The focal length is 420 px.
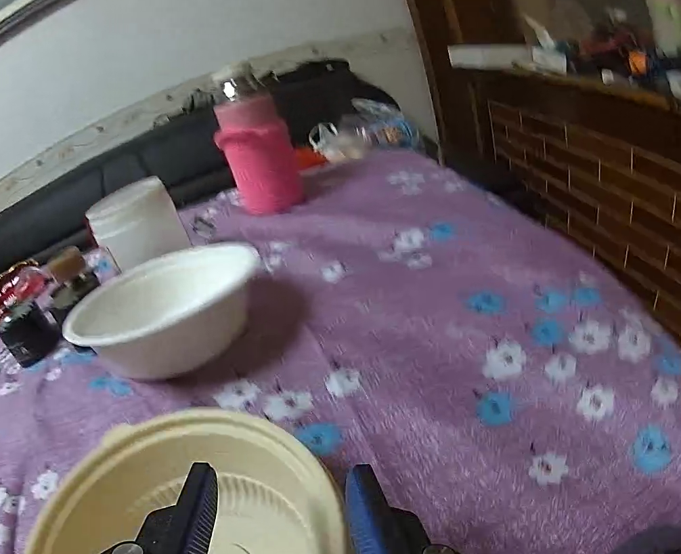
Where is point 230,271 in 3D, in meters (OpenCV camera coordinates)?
(-0.081, -0.005, 0.303)

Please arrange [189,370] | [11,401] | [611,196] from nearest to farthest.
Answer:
[189,370], [11,401], [611,196]

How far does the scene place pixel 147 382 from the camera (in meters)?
0.256

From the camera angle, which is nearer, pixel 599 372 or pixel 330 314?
pixel 599 372

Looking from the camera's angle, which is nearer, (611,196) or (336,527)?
(336,527)

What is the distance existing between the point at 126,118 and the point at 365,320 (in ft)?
5.001

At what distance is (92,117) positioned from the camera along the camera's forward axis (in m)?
1.332

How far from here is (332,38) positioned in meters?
1.486

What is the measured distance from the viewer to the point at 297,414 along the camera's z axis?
22.0 centimetres

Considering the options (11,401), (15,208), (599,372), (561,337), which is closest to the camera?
(599,372)

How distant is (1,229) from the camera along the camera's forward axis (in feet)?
3.876

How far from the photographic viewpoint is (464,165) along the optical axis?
114.7cm

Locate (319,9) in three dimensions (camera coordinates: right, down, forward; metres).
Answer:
(-0.037, -1.088, 1.419)

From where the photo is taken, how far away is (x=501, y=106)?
1.071m

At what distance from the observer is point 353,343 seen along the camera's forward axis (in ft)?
0.852

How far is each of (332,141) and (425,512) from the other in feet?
3.677

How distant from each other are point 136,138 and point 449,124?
1.135 metres

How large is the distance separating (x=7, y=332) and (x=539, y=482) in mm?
459

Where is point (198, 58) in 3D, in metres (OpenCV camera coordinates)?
(-0.493, -0.869, 1.379)

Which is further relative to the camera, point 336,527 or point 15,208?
point 15,208

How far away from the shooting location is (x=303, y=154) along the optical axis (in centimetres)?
106.5

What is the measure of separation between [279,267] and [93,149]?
1443 mm

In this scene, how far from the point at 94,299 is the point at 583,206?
947mm
